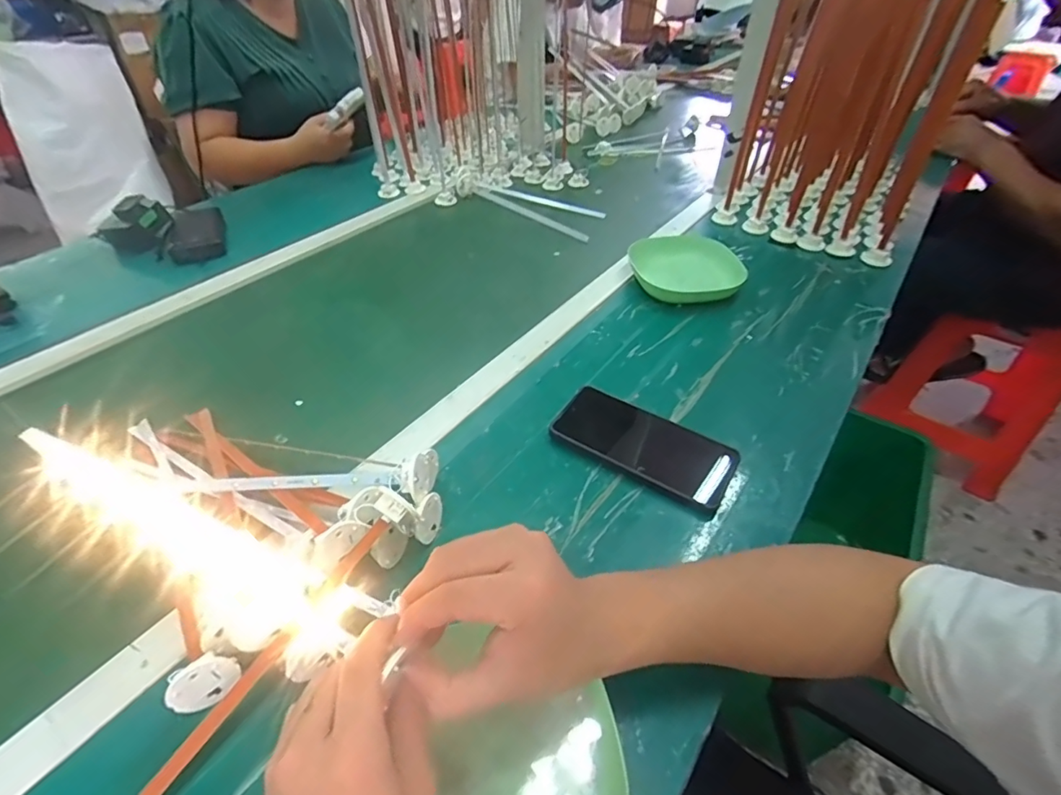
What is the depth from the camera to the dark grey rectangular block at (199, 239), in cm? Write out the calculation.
Opposite edges: (166, 235), (226, 235)
Physical size parallel to the image plane: about 9.5 cm
Size in pixels = 226 - 166 = 60 px
Focal length: about 510 px
Depth = focal length * physical size / size in pixels = 510 * 9.5 / 60 = 80.8 cm
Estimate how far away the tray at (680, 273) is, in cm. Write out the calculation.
Opposite edges: (632, 272), (744, 265)
Physical size parallel to the image plane: about 15.1 cm
Size in pixels = sqrt((744 - 632)^2 + (272 - 265)^2) = 112 px
Depth = focal length * physical size / size in pixels = 510 * 15.1 / 112 = 68.8 cm
